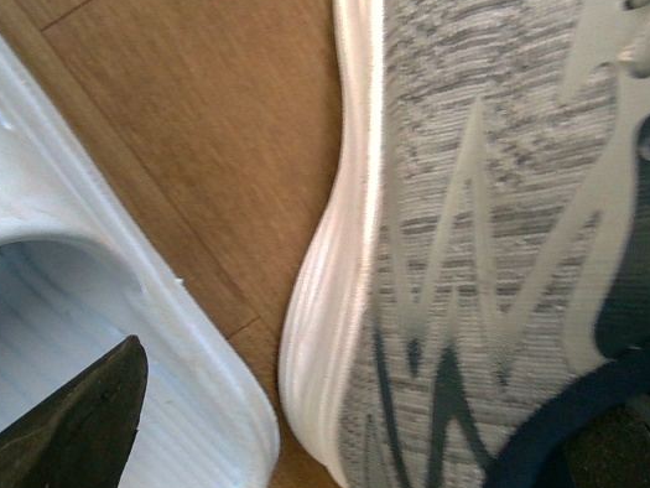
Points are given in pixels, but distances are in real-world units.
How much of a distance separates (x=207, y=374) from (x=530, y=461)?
3.37 inches

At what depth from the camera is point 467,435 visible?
0.300ft

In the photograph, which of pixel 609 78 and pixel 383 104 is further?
pixel 383 104

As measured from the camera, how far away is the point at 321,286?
0.511 feet

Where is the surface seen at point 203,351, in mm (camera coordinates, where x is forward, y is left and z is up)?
(140, 35, -31)

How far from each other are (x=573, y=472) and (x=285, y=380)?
99 millimetres

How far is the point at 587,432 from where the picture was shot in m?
0.08

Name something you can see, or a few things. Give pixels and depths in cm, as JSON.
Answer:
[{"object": "sandal", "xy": [50, 317], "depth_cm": 13.0}, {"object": "sneaker", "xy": [484, 196], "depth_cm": 9.1}]

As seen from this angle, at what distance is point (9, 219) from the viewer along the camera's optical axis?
3.31 inches

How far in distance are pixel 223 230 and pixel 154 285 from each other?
0.101 ft

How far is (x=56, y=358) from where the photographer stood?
13.4 centimetres

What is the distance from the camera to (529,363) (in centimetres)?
8.5

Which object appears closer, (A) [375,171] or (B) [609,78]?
(B) [609,78]

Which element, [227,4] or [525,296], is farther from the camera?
[227,4]

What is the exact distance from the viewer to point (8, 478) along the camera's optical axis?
0.196ft

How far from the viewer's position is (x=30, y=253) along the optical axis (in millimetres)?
123

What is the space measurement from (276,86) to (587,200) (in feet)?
0.32

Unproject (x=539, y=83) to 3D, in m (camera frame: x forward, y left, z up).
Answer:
(0.087, -0.037, 0.028)
